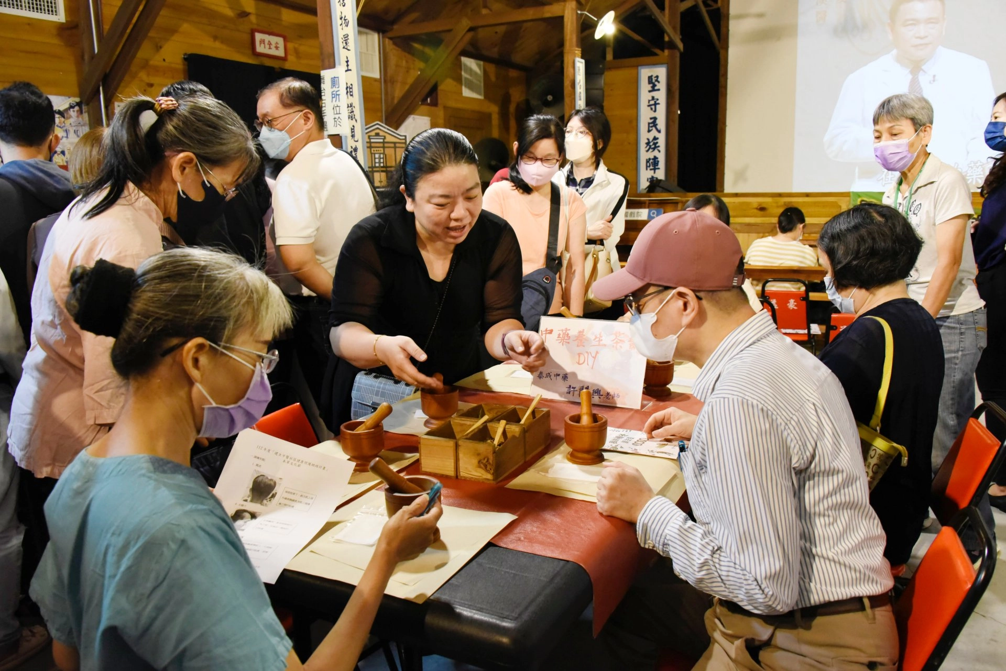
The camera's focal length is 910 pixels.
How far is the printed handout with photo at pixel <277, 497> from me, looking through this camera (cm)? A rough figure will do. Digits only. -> 152
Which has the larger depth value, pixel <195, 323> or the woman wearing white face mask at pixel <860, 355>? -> woman wearing white face mask at pixel <860, 355>
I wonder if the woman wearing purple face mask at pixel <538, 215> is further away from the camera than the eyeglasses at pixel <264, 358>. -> Yes
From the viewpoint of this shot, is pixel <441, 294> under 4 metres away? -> Yes
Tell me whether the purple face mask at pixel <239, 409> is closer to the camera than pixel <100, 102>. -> Yes
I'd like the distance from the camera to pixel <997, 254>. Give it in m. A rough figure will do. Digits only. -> 3.05
